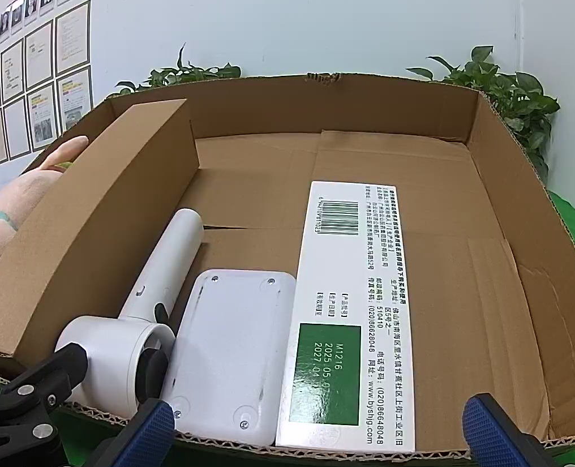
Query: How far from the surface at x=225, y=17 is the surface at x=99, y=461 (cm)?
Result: approximately 130.1 centimeters
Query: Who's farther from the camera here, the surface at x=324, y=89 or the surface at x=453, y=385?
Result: the surface at x=324, y=89
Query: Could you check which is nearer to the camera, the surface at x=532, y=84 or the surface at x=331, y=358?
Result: the surface at x=331, y=358
